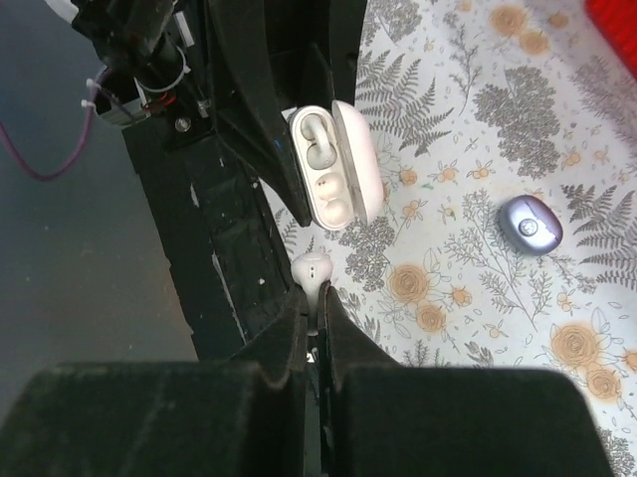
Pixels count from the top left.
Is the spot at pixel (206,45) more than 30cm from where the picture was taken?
No.
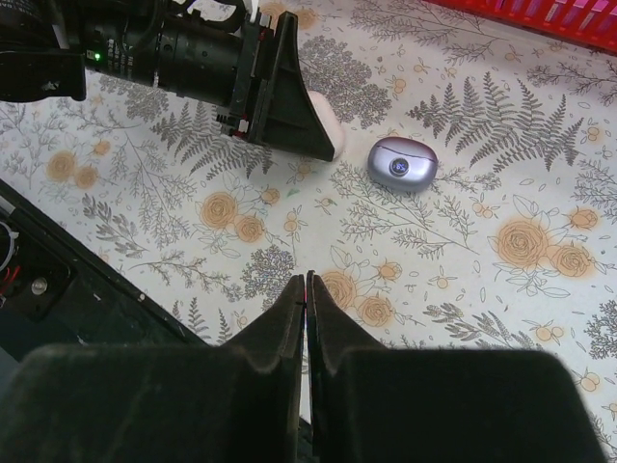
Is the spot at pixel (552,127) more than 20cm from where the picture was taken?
Yes.
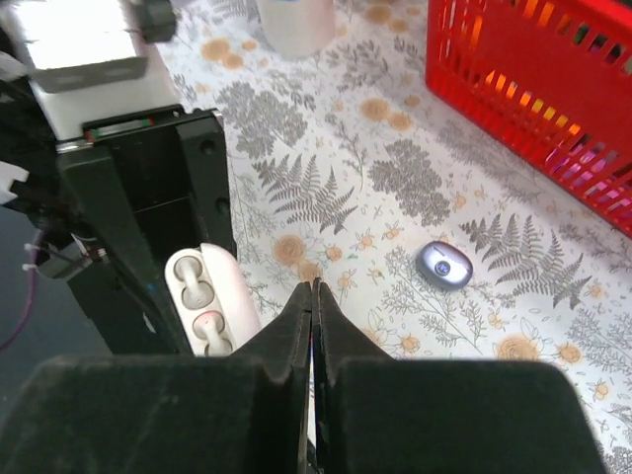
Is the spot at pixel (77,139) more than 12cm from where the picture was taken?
Yes.
